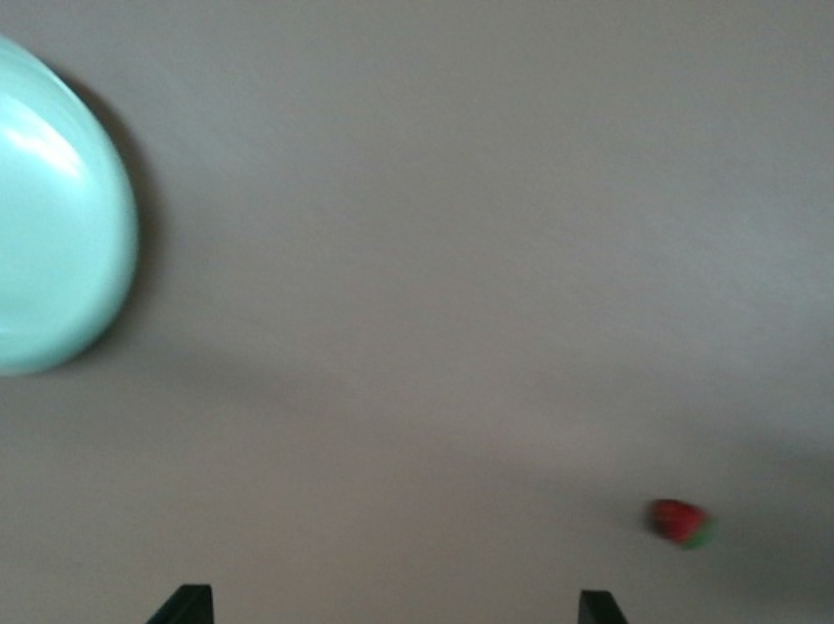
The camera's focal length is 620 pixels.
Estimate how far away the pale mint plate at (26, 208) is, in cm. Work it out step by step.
True size ≈ 19.1 cm
Edges: (27, 53), (27, 372)
Apparent size = 372 - 53 = 319 px
Depth = focal length * true size / apparent size = 620 * 19.1 / 319 = 37.1 cm
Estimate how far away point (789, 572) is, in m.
0.45
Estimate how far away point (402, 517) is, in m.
0.44
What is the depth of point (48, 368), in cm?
41.9
